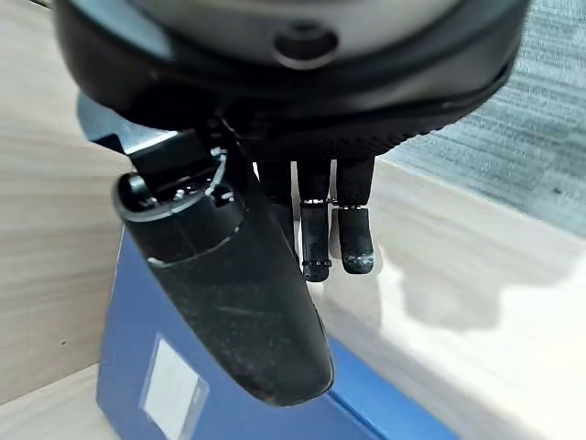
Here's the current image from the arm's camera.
The image puts the point at <563, 298> at a depth of 13.6 cm.
The point at <131, 389> has a depth from the camera of 24.2 cm.
The point at <451, 381> lies at a distance from the point at <131, 389> of about 25.2 cm.
The distance between the lens and the point at <24, 254> is 22.4 cm.
Subtracting the depth of the point at <451, 381> from that of the point at <70, 170> gives 5.4 cm.
Straight-line distance, the point at <563, 298> to the point at <471, 291>: 3.9 cm.
The distance from the camera to the point at <471, 291> is 15.6 cm.
